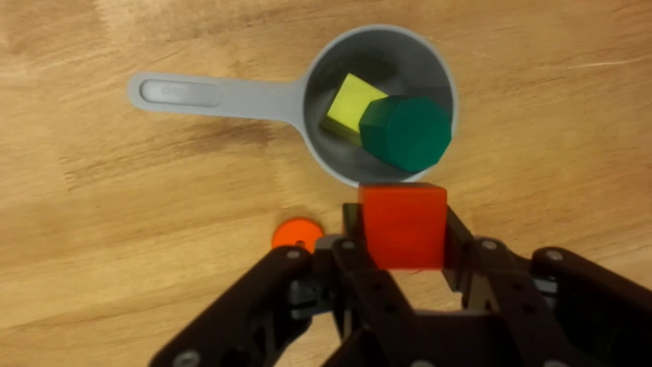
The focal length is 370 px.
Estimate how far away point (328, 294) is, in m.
0.120
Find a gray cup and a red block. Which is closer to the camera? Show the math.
Gray cup: at (281, 98), depth ~ 19.1 cm
Red block: at (404, 207), depth ~ 14.8 cm
Comparison: 14.8 < 19.1
Closer to the camera: red block
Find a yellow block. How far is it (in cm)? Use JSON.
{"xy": [358, 93], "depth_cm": 20.3}
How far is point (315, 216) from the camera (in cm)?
26.4
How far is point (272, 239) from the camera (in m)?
0.261
